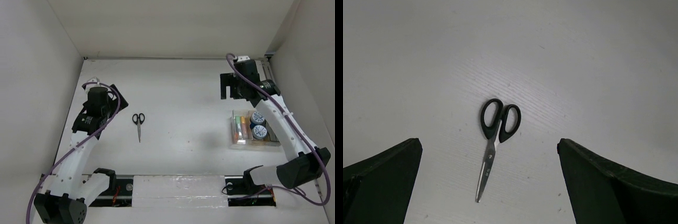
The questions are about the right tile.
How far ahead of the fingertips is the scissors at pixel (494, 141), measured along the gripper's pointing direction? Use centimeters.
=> about 11.2 cm
